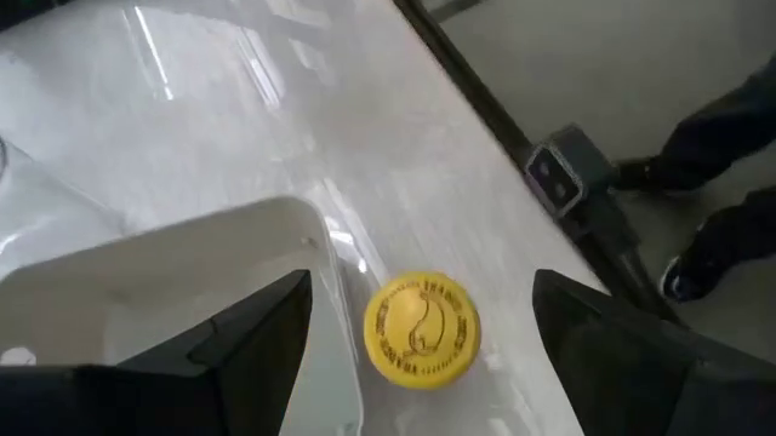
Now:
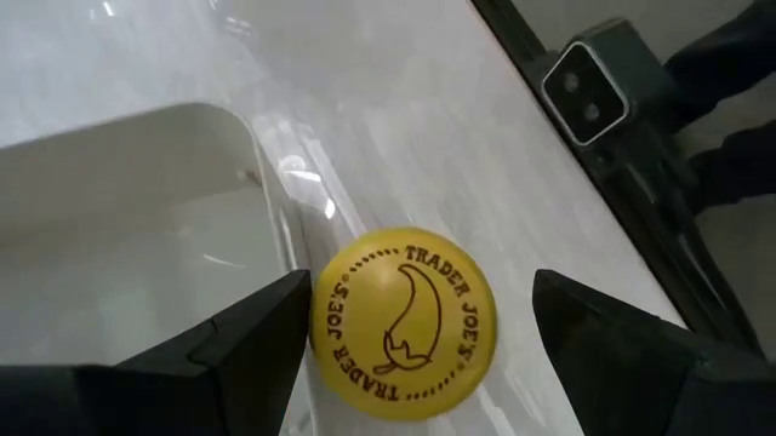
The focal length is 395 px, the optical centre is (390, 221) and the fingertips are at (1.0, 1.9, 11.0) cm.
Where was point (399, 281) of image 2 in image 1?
[419, 302]
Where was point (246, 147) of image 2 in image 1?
[312, 222]
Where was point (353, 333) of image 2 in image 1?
[391, 332]
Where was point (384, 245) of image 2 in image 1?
[410, 280]
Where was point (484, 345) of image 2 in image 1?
[470, 341]
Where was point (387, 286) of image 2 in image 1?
[412, 305]
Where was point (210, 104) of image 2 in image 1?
[291, 195]
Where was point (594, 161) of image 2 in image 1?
[569, 225]
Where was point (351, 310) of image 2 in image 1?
[390, 319]
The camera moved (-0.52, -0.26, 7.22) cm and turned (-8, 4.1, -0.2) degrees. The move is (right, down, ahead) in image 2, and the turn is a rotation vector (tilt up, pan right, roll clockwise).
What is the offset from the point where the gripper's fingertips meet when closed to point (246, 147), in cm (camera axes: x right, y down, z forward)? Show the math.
Same point in image 1: (312, 222)
Lens distortion: small
Corrected for the turn = (312, 222) rotated by (8, -4.1, 0.2) degrees = (281, 166)
Shift in x = 281 - 246 = 35 px
Pixels from centre = 281 - 390 = -109 px
Depth = (focal length * move right - pixels from centre * move ahead) / shift = (395 * (-0.52) - (-109) * 7.22) / 35 = (-205.4 - (-786.98)) / 35 = 581.58 / 35 = 16.6 cm
Right of the camera = (x - centre x) * depth / focal length = (246 - 390) * 16.6 / 395 = -6.1 cm
Down from the camera = (y - centre y) * depth / focal length = (147 - 221) * 16.6 / 395 = -3.1 cm
Offset = (right, down, depth) - fingertips = (-6.1, -3.1, 16.6) - (1.0, 1.9, 11.0) = (-7.1, -5.0, 5.6) cm
Is that point where the fingertips would close? no
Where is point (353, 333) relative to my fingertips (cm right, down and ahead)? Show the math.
Same point in image 1: (391, 332)
Lens distortion: small
Corrected for the turn = (391, 332) rotated by (8, -4.1, 0.2) degrees = (363, 275)
Shift in y = 275 - 333 = -58 px
Pixels from centre = 275 - 221 = 54 px
Depth = (focal length * move down - pixels from centre * move ahead) / shift = (395 * (-0.26) - 54 * 7.22) / (-58) = (-102.7 - 389.88) / (-58) = -492.58 / (-58) = 8.5 cm
Right of the camera = (x - centre x) * depth / focal length = (353 - 390) * 8.5 / 395 = -0.8 cm
Down from the camera = (y - centre y) * depth / focal length = (333 - 221) * 8.5 / 395 = 2.4 cm
Offset = (right, down, depth) - fingertips = (-0.8, 2.4, 8.5) - (1.0, 1.9, 11.0) = (-1.8, 0.5, -2.5) cm
Is that point where the fingertips would close? yes
